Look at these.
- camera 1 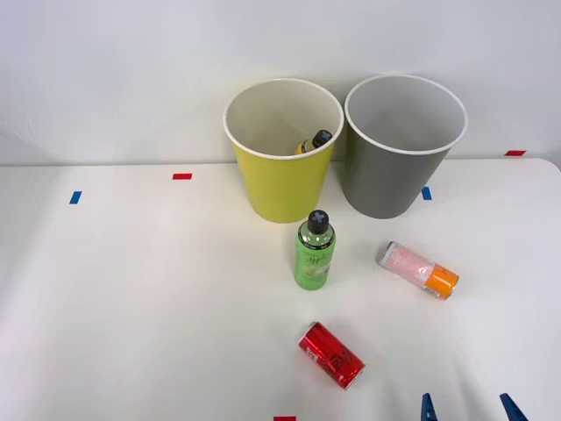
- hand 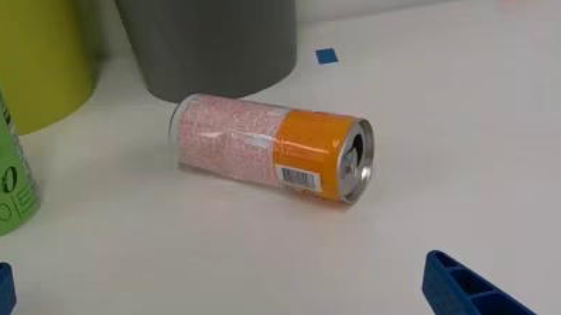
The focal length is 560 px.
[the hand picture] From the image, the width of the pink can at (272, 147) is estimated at 5 cm.
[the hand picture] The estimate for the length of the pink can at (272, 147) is 14 cm.
